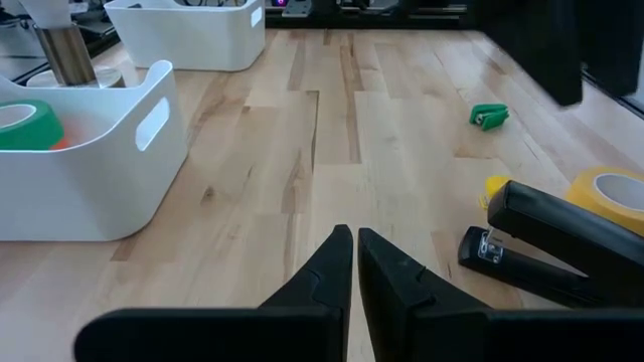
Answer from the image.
Starting from the middle of the photo, should the arm slide right or left to avoid the green roll?

right

Assuming grippers parked at each side edge of the image and the closer one picks things up, will the right gripper pick up the green roll?

no

